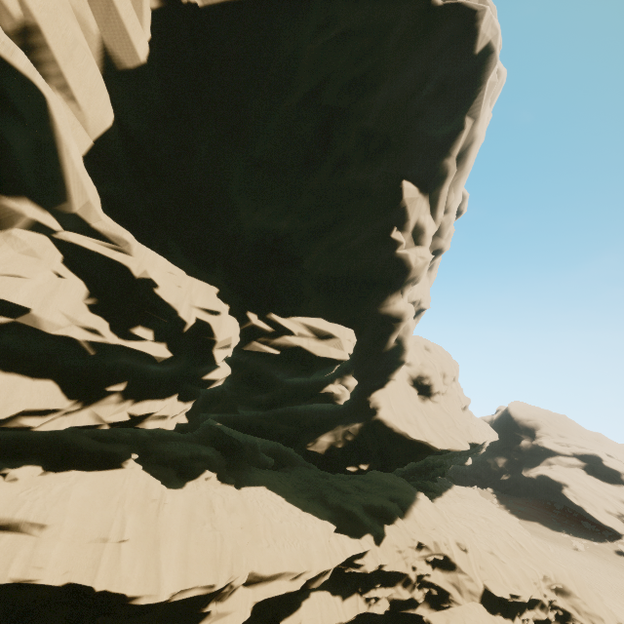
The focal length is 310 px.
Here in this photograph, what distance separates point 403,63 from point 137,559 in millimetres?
23938

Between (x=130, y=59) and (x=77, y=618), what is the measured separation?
1748 cm

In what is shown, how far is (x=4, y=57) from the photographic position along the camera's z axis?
18.9ft

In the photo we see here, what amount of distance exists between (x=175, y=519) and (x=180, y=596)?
252 centimetres

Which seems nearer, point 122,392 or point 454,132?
point 122,392

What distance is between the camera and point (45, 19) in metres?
7.07

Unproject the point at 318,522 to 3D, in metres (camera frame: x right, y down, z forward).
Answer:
(0.36, 11.79, 17.50)

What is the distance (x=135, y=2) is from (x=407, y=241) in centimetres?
1723

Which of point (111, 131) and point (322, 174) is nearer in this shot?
point (111, 131)

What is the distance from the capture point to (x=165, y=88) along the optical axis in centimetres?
1255

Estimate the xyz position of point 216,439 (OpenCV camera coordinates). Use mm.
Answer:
(-6946, 9297, 22797)

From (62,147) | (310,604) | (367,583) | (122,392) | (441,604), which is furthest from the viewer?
(441,604)

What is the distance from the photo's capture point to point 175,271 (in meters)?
12.3

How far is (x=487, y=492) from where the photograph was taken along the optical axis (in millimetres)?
62781

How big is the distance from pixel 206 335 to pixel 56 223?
581cm

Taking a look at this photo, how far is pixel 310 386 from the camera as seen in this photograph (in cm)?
2006

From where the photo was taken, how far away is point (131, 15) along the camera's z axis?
976 cm

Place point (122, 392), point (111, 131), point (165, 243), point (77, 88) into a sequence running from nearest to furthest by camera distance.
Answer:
point (77, 88) < point (111, 131) < point (122, 392) < point (165, 243)

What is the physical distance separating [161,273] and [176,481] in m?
10.2

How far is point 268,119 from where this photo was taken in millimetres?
15977

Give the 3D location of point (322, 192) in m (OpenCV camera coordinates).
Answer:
(0.59, -6.84, 17.86)

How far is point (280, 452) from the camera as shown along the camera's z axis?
29.4 m

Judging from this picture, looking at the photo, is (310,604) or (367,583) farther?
(367,583)
